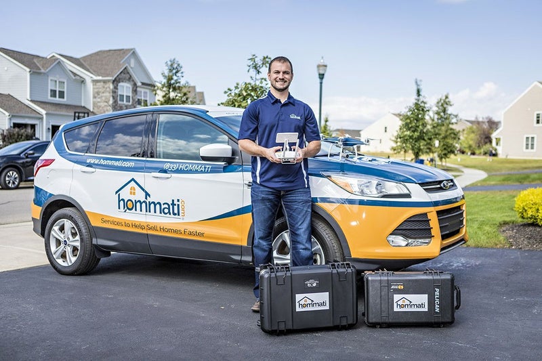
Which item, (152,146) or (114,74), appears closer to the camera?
(152,146)

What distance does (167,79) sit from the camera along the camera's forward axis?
848 inches

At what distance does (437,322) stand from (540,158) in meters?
64.8

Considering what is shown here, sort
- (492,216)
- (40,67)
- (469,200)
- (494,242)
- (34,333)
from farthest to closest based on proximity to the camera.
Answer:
(40,67) > (469,200) > (492,216) > (494,242) > (34,333)

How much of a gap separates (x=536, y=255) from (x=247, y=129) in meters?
4.91

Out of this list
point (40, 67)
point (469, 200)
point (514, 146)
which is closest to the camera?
point (469, 200)

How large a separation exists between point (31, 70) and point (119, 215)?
117 feet

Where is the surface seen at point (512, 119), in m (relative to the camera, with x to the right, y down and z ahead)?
(27.31, -6.89, 67.44)

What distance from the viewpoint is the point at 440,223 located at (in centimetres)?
529

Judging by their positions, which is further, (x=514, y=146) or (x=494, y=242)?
(x=514, y=146)

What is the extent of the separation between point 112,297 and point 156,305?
0.57m

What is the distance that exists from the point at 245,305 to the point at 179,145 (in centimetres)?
177

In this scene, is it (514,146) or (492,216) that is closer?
(492,216)

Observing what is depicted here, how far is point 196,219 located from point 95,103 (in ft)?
133

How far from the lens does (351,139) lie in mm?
6098

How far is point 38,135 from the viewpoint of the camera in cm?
3809

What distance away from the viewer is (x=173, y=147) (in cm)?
611

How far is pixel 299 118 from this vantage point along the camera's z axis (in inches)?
196

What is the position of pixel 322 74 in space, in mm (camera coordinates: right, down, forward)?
(1634, -3331, 18797)

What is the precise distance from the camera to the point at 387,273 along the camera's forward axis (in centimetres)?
477

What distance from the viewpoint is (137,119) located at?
253 inches

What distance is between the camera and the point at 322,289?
4605 mm

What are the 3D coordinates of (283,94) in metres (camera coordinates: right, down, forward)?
(0.11, -0.72, 5.02)
